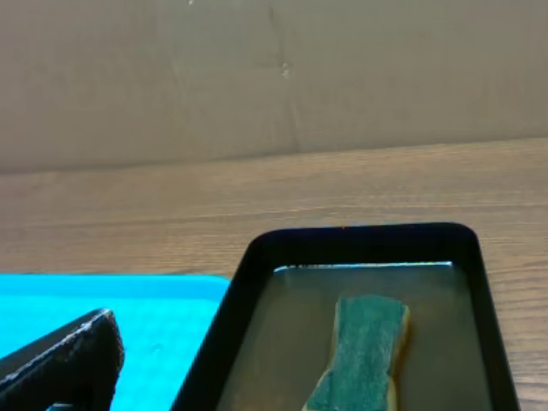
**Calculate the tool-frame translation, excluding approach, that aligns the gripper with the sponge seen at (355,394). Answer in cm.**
right 1.0 cm, down 15.4 cm

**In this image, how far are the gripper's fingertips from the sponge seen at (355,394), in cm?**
18.9 cm

